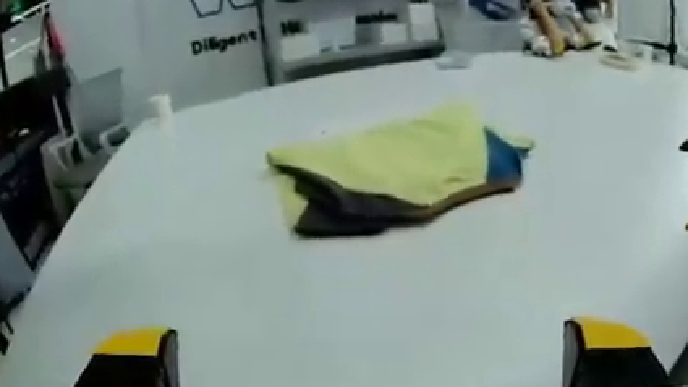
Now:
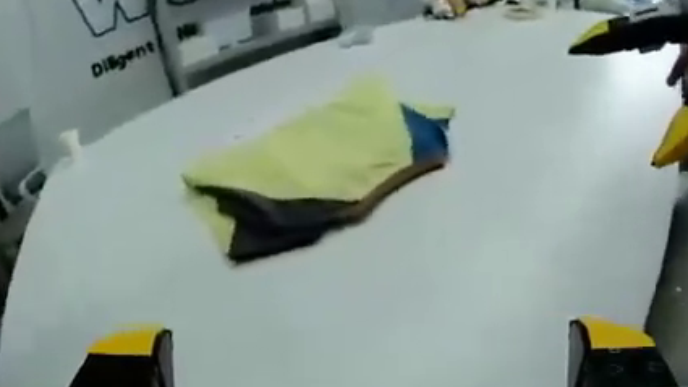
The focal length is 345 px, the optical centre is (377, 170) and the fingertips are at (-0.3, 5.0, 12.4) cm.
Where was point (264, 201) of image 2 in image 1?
[339, 189]
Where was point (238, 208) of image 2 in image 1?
[313, 190]
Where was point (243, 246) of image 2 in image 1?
[312, 224]
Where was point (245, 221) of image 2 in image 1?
[317, 203]
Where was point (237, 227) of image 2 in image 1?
[308, 207]
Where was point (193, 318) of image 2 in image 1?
[247, 278]
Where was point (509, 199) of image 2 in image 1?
[569, 232]
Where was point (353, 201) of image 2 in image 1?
[422, 205]
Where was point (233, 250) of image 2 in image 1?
[301, 225]
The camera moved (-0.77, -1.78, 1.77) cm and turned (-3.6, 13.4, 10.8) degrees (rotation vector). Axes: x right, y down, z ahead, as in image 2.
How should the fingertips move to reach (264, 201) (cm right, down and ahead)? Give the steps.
Match in image 1: (339, 189)
Lens distortion: too large to triangulate
Depth: about 34.7 cm
Right of the camera: about -11.8 cm
Down from the camera: about 3.3 cm
From the fingertips = (right, down, depth) - fingertips = (-11.8, 3.3, 34.7) - (-0.3, 5.0, 12.4) = (-11.5, -1.7, 22.3) cm
Between the fingers? no
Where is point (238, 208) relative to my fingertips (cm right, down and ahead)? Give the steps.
Match in image 1: (313, 190)
Lens distortion: too large to triangulate
Depth: about 34.9 cm
Right of the camera: about -15.0 cm
Down from the camera: about 4.1 cm
From the fingertips = (right, down, depth) - fingertips = (-15.0, 4.1, 34.9) - (-0.3, 5.0, 12.4) = (-14.7, -0.9, 22.5) cm
Between the fingers? no
